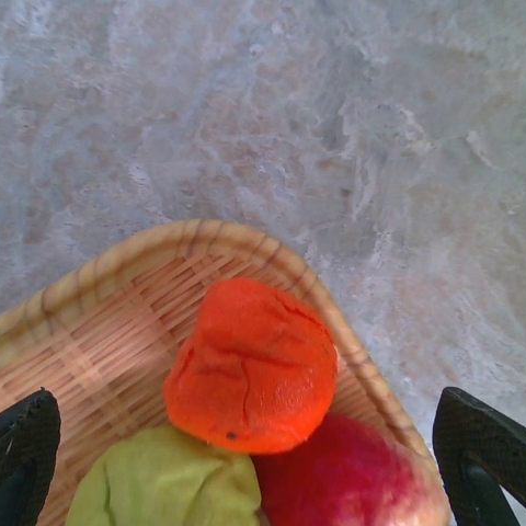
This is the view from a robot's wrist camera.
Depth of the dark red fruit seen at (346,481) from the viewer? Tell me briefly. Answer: 14.2 cm or so.
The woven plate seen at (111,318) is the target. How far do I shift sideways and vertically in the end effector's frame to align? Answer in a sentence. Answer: In the gripper's own frame, pointing the fingers straight at the woven plate seen at (111,318) calls for a shift of 5.4 cm left and 2.6 cm down.
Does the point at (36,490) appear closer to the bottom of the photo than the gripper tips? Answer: Yes.
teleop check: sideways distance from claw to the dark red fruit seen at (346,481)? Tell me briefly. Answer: 3.4 cm right or so.
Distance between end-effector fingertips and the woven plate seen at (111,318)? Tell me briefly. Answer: Around 9.5 cm, I'd say.
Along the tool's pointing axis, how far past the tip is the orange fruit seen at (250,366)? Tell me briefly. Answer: About 3.1 cm, forward only.
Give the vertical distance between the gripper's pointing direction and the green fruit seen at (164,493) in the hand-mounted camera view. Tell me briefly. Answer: Should be 5.3 cm down.
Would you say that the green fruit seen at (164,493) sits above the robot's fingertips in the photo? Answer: No.
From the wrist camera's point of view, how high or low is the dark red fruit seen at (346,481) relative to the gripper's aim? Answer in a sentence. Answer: The dark red fruit seen at (346,481) is 5.7 cm down.
